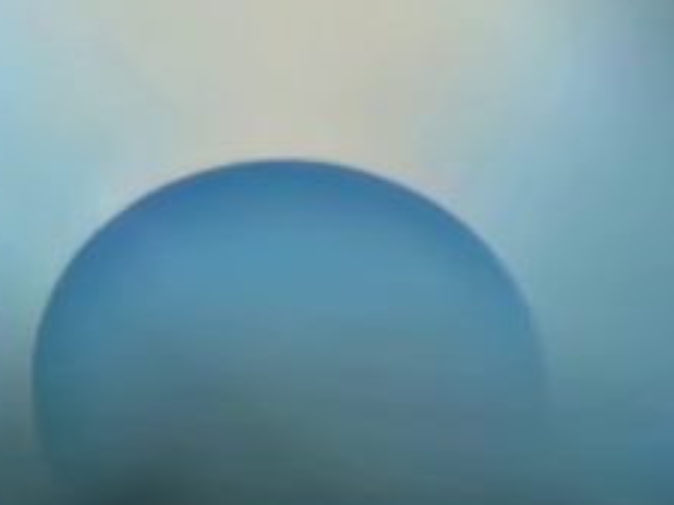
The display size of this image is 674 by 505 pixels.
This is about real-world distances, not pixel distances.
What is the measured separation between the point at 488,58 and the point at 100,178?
0.029 meters

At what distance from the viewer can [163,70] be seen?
0.067 meters

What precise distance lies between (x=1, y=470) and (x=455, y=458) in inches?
1.47

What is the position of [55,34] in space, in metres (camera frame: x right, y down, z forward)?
(-0.019, -0.015, 0.066)

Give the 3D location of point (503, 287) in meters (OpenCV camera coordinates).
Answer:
(0.013, 0.003, 0.075)

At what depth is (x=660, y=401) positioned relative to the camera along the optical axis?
7.9cm

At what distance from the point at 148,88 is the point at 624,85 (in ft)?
0.109

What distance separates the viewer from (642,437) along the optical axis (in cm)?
8.0

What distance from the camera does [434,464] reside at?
8.0 centimetres

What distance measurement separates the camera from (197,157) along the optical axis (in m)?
0.070

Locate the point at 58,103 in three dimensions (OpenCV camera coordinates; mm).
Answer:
(-20, -10, 68)

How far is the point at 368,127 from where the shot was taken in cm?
7.0

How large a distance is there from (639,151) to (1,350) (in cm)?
5.0

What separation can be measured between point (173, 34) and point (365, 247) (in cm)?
2.1

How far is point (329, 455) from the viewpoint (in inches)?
3.12

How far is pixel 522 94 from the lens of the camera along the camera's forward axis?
0.069 metres

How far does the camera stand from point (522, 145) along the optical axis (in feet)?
0.232
